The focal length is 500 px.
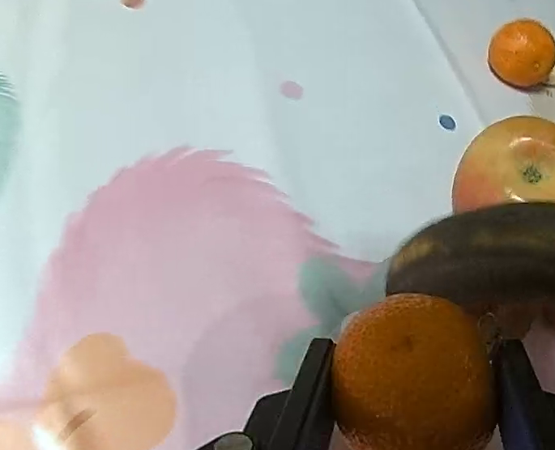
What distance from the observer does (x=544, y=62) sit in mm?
269

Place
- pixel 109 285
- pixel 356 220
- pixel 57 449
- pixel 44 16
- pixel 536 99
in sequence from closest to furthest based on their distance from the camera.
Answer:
pixel 57 449 → pixel 109 285 → pixel 356 220 → pixel 44 16 → pixel 536 99

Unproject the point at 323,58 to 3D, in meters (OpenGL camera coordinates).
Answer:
(0.023, 0.094, -0.272)

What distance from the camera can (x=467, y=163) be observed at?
0.215 meters

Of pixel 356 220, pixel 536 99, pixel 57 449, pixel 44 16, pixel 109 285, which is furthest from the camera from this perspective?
pixel 536 99

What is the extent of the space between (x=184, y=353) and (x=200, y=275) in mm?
33

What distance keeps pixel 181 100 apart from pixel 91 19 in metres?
0.083

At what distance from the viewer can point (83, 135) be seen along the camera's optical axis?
0.225 metres

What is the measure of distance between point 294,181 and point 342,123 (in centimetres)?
4.6

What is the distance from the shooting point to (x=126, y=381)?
7.20 inches

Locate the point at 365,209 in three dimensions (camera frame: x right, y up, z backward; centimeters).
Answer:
(4.2, 0.7, -23.4)

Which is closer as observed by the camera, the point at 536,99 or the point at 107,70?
the point at 107,70

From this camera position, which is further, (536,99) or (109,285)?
(536,99)

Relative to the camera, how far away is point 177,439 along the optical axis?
17.6 centimetres

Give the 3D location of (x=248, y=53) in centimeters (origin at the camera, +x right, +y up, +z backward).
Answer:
(-1.9, 9.2, -26.3)

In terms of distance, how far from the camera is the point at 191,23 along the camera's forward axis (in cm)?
26.6

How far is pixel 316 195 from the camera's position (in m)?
0.232

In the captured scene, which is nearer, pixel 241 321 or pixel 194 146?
pixel 241 321

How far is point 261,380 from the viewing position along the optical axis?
0.628ft

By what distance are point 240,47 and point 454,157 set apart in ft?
0.437

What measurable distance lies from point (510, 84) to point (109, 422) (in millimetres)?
302

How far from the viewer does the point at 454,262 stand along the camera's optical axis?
0.437 ft

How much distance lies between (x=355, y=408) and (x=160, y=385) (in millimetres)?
107
